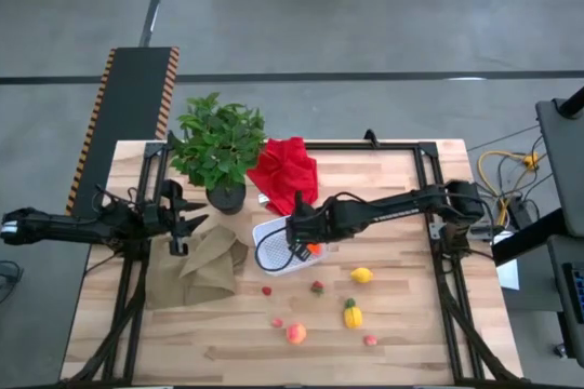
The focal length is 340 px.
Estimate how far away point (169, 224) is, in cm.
81.9
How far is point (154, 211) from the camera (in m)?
0.77
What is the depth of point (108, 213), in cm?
77.8
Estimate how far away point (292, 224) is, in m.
0.77
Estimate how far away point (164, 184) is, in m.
0.83
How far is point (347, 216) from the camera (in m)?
0.72
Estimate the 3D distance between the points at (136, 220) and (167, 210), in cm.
7.2
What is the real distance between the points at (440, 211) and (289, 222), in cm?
31.7
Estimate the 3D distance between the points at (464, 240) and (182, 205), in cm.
70.9
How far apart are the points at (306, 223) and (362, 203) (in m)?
0.13
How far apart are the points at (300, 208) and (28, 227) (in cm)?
64.1
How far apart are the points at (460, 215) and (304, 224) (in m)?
0.31
